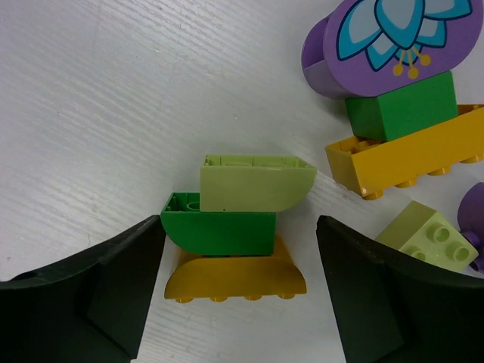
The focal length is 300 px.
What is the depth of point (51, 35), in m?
0.130
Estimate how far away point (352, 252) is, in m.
0.102
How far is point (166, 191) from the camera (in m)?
0.149
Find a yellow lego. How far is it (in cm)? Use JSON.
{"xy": [420, 234], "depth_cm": 14.4}
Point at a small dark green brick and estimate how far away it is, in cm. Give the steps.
Pixel: (411, 109)
Opposite edges: (398, 89), (410, 133)
Apparent size = √((410 − 398)² + (133 − 89)²) = 46 px
Actual size ≈ 1.8 cm
Distance = focal length × actual size / apparent size = 300 × 1.8 / 46 = 11.7 cm
